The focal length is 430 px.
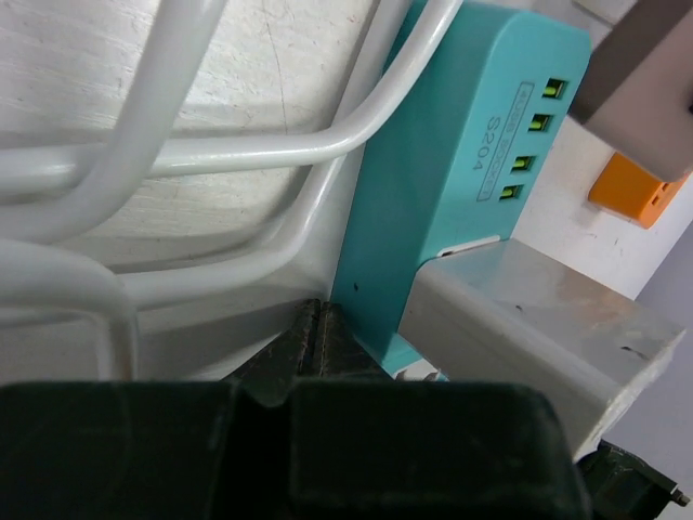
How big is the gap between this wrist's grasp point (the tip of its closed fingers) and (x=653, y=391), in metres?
0.679

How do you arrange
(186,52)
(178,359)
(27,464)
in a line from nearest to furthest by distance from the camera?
(27,464)
(186,52)
(178,359)

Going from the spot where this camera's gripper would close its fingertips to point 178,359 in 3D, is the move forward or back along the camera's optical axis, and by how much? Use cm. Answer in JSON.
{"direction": "back", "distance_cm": 2.6}

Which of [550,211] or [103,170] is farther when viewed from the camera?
[550,211]

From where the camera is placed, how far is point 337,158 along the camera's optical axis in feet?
0.365

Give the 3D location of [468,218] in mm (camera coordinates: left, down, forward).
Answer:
(-38, -13, 124)

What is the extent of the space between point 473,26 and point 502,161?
0.038 m

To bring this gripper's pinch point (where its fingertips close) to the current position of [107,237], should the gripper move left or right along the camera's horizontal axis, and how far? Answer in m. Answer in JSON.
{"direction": "left", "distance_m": 0.046}

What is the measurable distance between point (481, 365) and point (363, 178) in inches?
2.47

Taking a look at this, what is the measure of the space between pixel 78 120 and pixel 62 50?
12 millimetres

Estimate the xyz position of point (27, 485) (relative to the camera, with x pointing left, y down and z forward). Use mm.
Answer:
(22, 16, 30)

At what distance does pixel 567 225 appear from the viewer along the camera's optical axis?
0.875 feet

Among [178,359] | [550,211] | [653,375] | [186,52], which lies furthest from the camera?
[550,211]

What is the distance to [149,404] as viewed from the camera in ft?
0.109

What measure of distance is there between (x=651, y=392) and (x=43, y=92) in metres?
0.776

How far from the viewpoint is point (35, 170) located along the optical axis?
7.5 cm

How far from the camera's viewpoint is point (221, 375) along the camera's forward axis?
0.139 meters

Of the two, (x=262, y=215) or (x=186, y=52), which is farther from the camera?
(x=262, y=215)

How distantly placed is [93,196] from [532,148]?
0.115 meters

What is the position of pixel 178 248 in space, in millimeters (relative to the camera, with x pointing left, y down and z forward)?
(40, -4, 105)

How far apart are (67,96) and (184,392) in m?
0.067

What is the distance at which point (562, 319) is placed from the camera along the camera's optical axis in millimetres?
106

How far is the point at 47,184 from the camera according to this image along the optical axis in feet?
0.253

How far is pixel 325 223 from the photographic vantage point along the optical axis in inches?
5.21

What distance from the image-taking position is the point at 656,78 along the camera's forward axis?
0.121 meters

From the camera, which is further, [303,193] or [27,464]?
[303,193]

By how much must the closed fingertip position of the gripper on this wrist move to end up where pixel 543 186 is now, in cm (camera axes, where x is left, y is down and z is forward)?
(-11.0, -5.6, 6.6)
